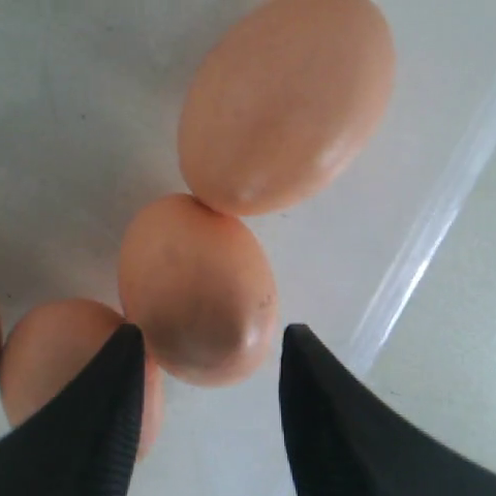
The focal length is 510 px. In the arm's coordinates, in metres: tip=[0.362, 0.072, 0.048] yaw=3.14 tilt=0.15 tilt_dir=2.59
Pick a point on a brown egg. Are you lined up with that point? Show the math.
Brown egg: pixel (289, 95)
Going straight down, the gripper lands at: (215, 356)
Gap right in the image ≈ 0.015 m
Gap up in the image ≈ 0.059 m
Image right, in the arm's axes = (cos(yaw), sin(yaw)) = (cos(3.14), sin(3.14)) = (-1.000, 0.002)
Image up, in the arm's axes = (-sin(yaw), cos(yaw)) = (-0.002, -1.000)
Move = gap right × image right + gap up × image up = 0.015 × (-1.000, 0.002) + 0.059 × (-0.002, -1.000) = (-0.015, -0.059) m
New position = tip + move = (0.362, 0.072) + (-0.015, -0.059) = (0.347, 0.013) m
Distance to move = √((-0.015)² + (-0.059)²) = 0.061 m
Lined up (within 0.02 m)? 0.061 ≥ 0.02, so no
